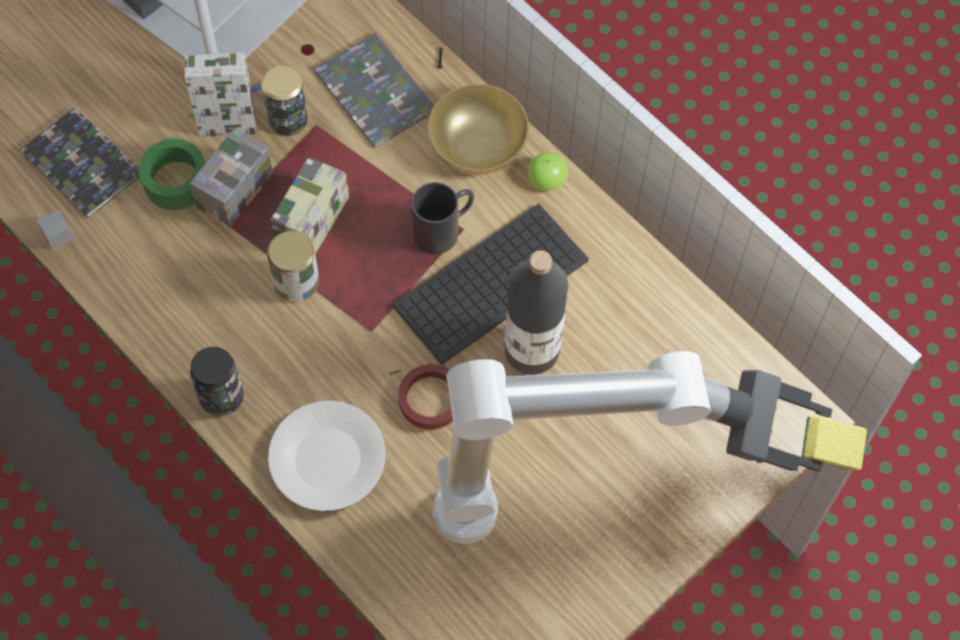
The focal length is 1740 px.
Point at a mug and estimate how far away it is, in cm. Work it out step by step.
Location: (437, 216)
Endpoints: (430, 253), (446, 185)
Size in the image = sqrt((446 - 430)^2 + (253 - 185)^2) = 70 px
Real size: about 11.5 cm
Depth = focal length * real size / size in the image = 1740 * 11.5 / 70 = 285.9 cm
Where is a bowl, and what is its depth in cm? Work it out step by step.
Location: (478, 128)
Endpoints: (428, 129), (528, 129)
Size in the image = 528 - 428 = 100 px
Real size: about 16.6 cm
Depth = focal length * real size / size in the image = 1740 * 16.6 / 100 = 288.8 cm
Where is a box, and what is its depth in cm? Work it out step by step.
Location: (231, 177)
Endpoints: (204, 212), (259, 142)
Size in the image = sqrt((259 - 204)^2 + (212 - 142)^2) = 89 px
Real size: about 14.5 cm
Depth = focal length * real size / size in the image = 1740 * 14.5 / 89 = 283.5 cm
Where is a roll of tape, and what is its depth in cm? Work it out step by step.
Location: (164, 157)
Endpoints: (160, 207), (179, 139)
Size in the image = sqrt((179 - 160)^2 + (207 - 139)^2) = 71 px
Real size: about 11.8 cm
Depth = focal length * real size / size in the image = 1740 * 11.8 / 71 = 289.2 cm
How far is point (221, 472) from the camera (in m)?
3.562
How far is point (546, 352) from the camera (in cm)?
267.9
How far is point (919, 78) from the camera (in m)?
3.989
